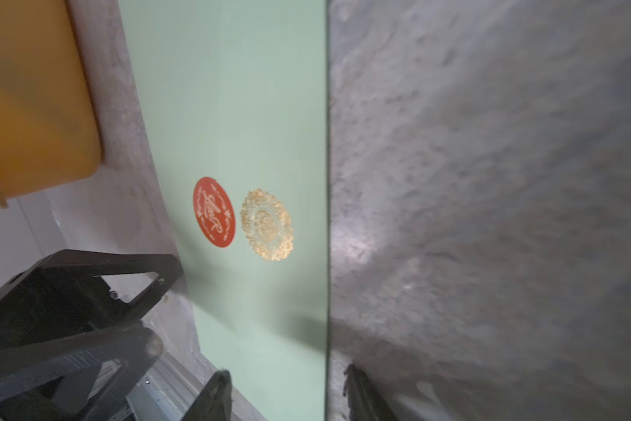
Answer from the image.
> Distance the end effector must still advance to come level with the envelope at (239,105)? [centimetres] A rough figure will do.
3 cm
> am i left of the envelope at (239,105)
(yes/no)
no
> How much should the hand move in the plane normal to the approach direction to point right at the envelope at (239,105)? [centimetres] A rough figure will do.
2 cm to the left / 8 cm up
